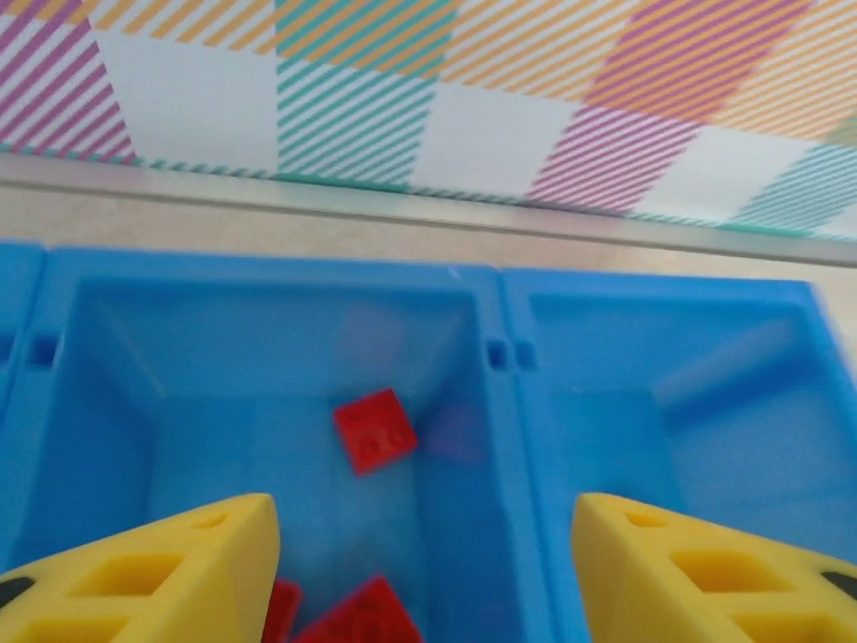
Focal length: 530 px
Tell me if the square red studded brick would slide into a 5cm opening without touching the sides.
Yes
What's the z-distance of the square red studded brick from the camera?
Approx. 25.8cm
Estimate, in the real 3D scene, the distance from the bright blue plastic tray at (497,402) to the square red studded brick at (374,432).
Approx. 9.8cm
